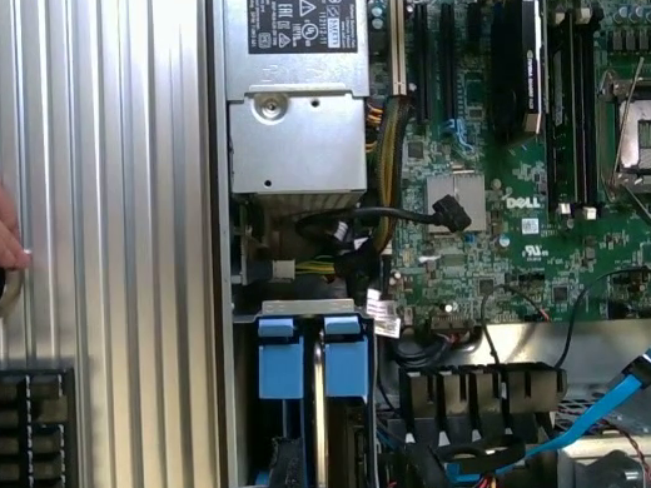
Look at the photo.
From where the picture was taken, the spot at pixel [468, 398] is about 12 inches away.
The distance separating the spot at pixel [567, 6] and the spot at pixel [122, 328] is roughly 17 inches.
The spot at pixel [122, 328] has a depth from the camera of 15 inches.
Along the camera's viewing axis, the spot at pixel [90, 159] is 15 inches out.
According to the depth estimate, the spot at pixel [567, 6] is 15 inches from the camera.
